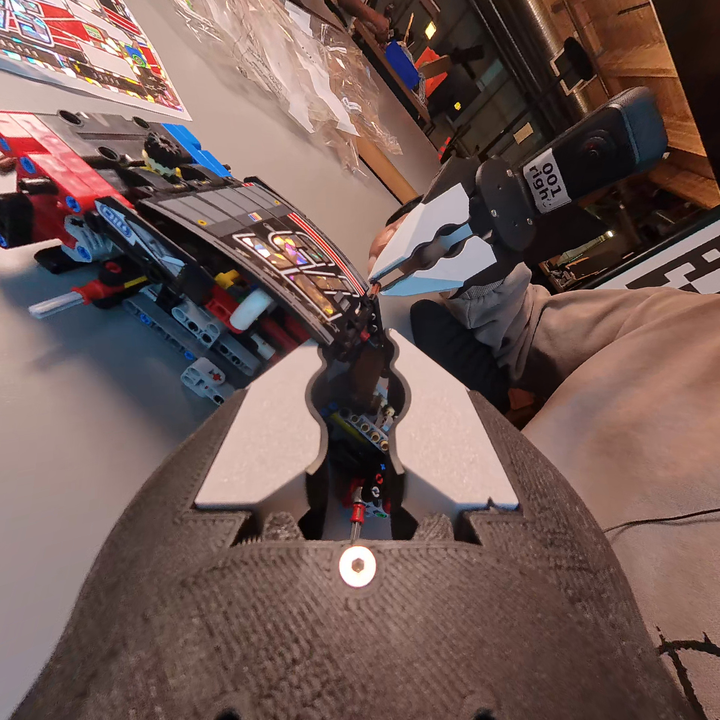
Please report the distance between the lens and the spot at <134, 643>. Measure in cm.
Roughly 4.2 centimeters.
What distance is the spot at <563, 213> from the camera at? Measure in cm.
Roughly 112.0 centimeters.
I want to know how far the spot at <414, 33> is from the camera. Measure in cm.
Roughly 367.1 centimeters.
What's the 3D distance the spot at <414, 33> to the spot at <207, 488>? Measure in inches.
Roughly 213.5 inches.
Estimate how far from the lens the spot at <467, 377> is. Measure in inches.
Roughly 13.5 inches.
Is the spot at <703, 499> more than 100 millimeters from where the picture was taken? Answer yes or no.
Yes.
